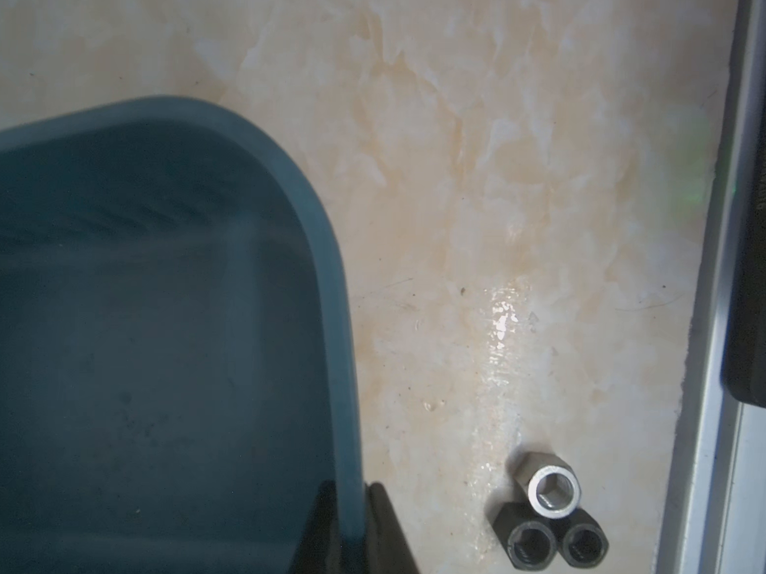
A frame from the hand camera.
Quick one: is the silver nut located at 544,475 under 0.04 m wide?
yes

